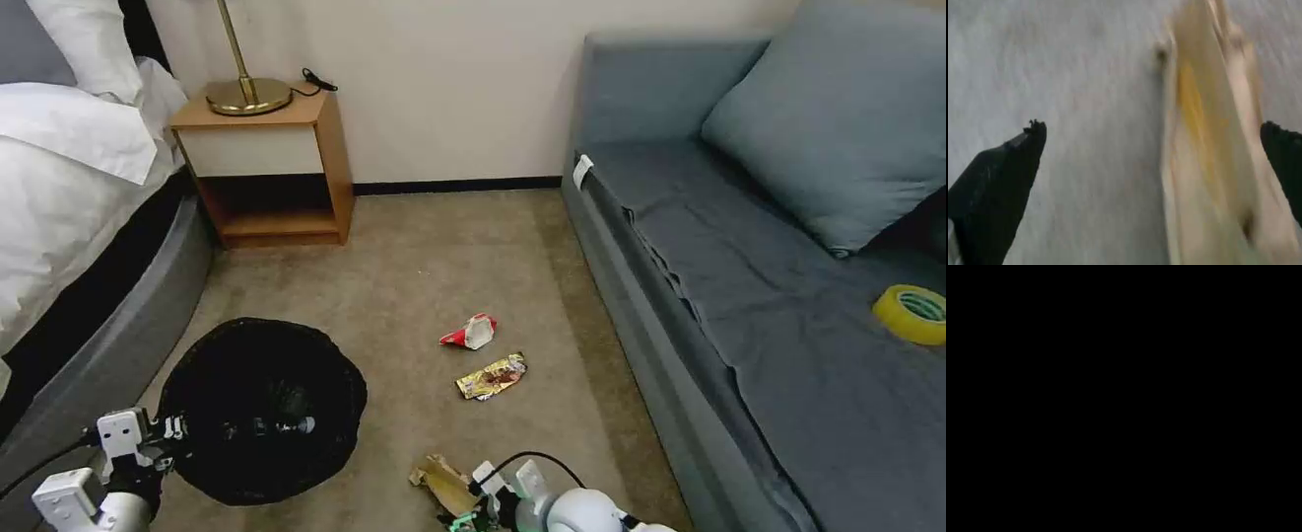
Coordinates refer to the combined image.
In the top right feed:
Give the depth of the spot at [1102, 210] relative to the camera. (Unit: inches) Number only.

8.3

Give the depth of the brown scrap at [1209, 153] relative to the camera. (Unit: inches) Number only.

6.4

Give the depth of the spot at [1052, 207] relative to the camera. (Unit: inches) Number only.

8.7

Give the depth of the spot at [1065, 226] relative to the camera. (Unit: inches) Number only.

8.4

